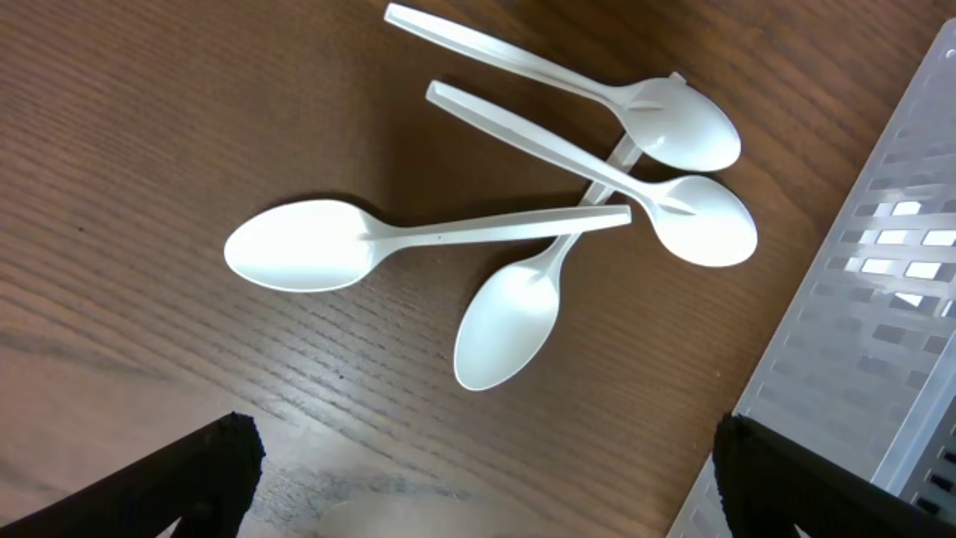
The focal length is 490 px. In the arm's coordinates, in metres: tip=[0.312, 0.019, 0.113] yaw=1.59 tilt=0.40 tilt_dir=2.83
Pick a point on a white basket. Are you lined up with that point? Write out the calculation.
White basket: pixel (896, 256)
Spot straight below the gripper: (441, 323)
Error right in the picture ≈ 0.178 m
Error up in the picture ≈ 0.034 m
Picture right, in the arm's axes = (cos(yaw), sin(yaw)) = (cos(1.59), sin(1.59)) = (-0.019, 1.000)
Picture up, in the arm's axes = (-sin(yaw), cos(yaw)) = (-1.000, -0.019)
Move = error right × picture right + error up × picture up = 0.178 × (-0.019, 1.000) + 0.034 × (-1.000, -0.019) = (-0.037, 0.177) m
Target = tip + move = (0.312, 0.019) + (-0.037, 0.177) = (0.275, 0.196) m
Distance to move = √((-0.037)² + 0.177²) = 0.181 m
Lined up (within 0.02 m)? 0.181 ≥ 0.02, so no
